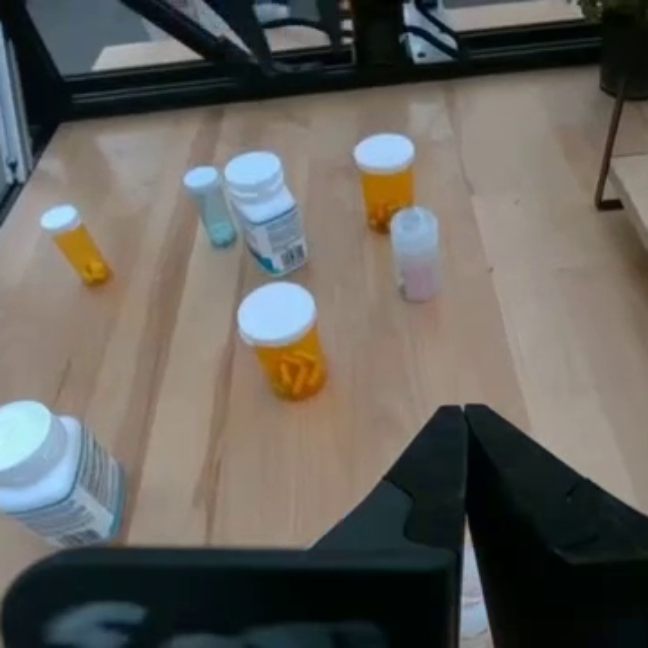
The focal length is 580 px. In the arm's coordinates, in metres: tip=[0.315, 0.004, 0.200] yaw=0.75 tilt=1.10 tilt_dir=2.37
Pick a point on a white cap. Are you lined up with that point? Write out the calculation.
White cap: at (279, 308)
Where the gripper would land, going straight down: below the image
Gap right in the image: about -0.097 m
Gap up in the image: about 0.176 m
Image right, in the arm's axes = (cos(yaw), sin(yaw)) = (cos(0.75), sin(0.75)) = (0.732, 0.682)
Image up, in the arm's axes = (-sin(yaw), cos(yaw)) = (-0.682, 0.732)
Move = gap right * image right + gap up * image up = -0.097 * (0.732, 0.682) + 0.176 * (-0.682, 0.732) = (-0.191, 0.063) m
Target = tip + move = (0.315, 0.004) + (-0.191, 0.063) = (0.124, 0.067) m
Length of the move = sqrt((-0.191)^2 + 0.063^2) = 0.201 m
Lined up (within 0.02 m)? 0.201 >= 0.02, so no
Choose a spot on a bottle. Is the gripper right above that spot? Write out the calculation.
Bottle: at (51, 474)
Where the gripper would land, going straight down: below the image
Gap right in the image: about -0.195 m
Gap up in the image: about 0.074 m
Image right, in the arm's axes = (cos(yaw), sin(yaw)) = (cos(0.75), sin(0.75)) = (0.732, 0.682)
Image up, in the arm's axes = (-sin(yaw), cos(yaw)) = (-0.682, 0.732)
Move = gap right * image right + gap up * image up = -0.195 * (0.732, 0.682) + 0.074 * (-0.682, 0.732) = (-0.193, -0.079) m
Target = tip + move = (0.315, 0.004) + (-0.193, -0.079) = (0.122, -0.075) m
Length of the move = sqrt((-0.193)^2 + (-0.079)^2) = 0.209 m
Lined up (within 0.02 m)? 0.209 >= 0.02, so no
